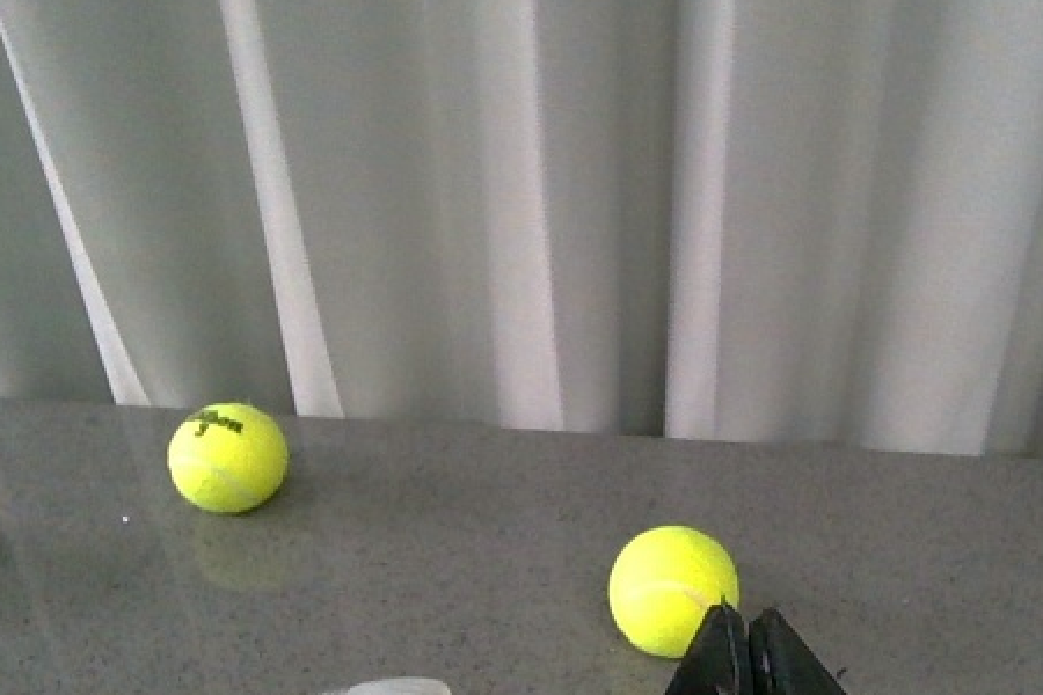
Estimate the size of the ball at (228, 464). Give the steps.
True size ~ 6.8 cm
Edge pixels: (228, 404), (228, 513)
Size in pixels = 513 - 404 = 109 px
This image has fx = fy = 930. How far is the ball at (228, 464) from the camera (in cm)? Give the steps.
Depth = focal length * true size / size in pixels = 930 * 6.8 / 109 = 58.0 cm
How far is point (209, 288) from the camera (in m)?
0.682
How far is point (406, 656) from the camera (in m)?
0.486
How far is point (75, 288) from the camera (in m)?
0.673
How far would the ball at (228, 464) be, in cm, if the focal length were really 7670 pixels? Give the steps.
Depth = focal length * true size / size in pixels = 7670 * 6.8 / 109 = 478.5 cm
